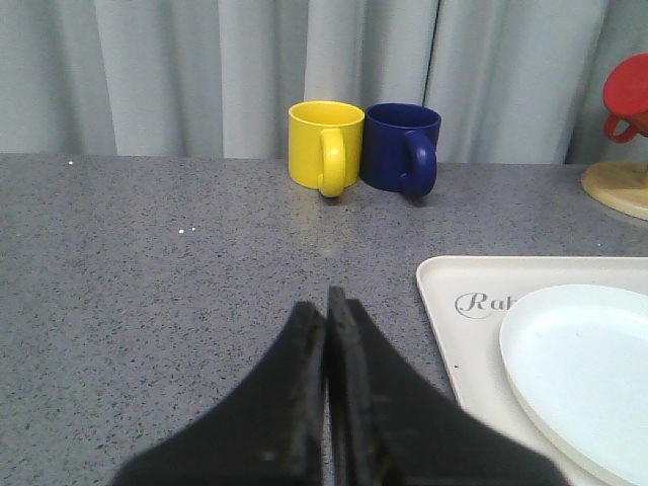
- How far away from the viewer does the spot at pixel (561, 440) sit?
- 0.294 metres.
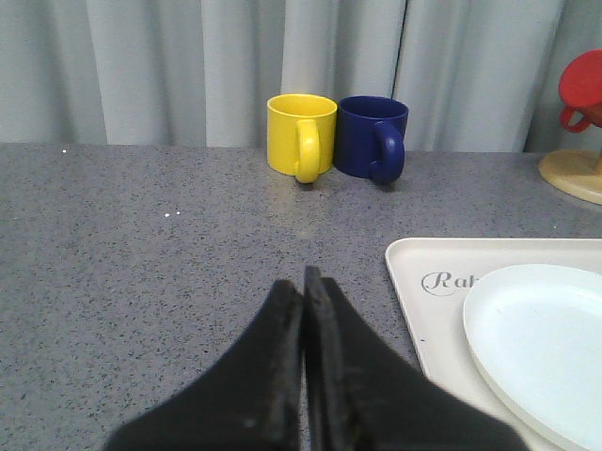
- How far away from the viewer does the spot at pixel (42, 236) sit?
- 0.453 metres.
